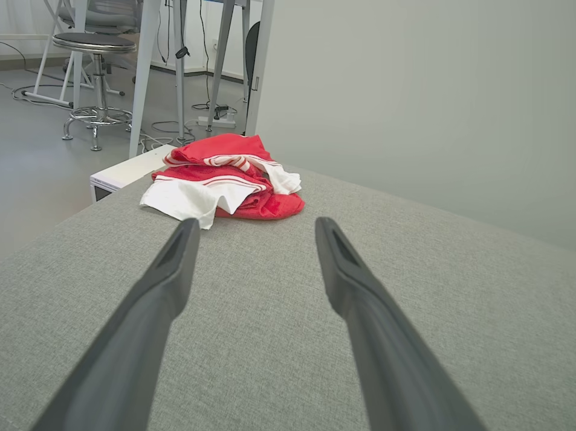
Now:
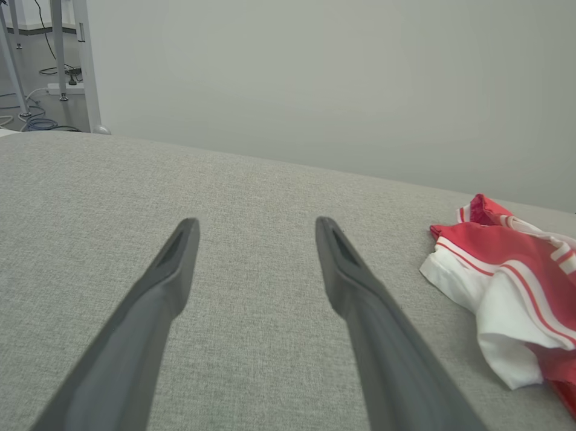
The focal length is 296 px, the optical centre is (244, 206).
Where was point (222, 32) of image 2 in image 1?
[372, 91]
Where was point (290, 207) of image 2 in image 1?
[427, 236]
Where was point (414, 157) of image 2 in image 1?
[553, 223]
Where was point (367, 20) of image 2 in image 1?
[514, 89]
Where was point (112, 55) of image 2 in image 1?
[276, 102]
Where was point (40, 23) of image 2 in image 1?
[195, 67]
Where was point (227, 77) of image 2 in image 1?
[369, 127]
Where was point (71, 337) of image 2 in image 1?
[281, 277]
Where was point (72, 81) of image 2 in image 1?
[216, 116]
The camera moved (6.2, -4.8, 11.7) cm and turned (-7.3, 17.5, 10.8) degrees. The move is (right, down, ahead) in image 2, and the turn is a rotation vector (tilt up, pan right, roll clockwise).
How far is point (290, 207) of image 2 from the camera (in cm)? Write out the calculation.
Same point in image 1: (427, 236)
Lens distortion: small
Without the rotation = (427, 236) rotated by (7.3, -17.5, -10.8) degrees = (318, 174)
Disparity in y = 174 - 207 = -33 px
Pixels from centre = 174 - 206 = -32 px
Depth = (focal length * move down - pixels from centre * move ahead) / disparity = (296 * (-4.8) - (-32) * 11.7) / (-33) = (-1420.8 - (-374.4)) / (-33) = -1046.4 / (-33) = 31.7 cm
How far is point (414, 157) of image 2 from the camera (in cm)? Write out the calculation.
Same point in image 1: (553, 223)
Lens distortion: too large to triangulate
Depth by eye: about 63.3 cm
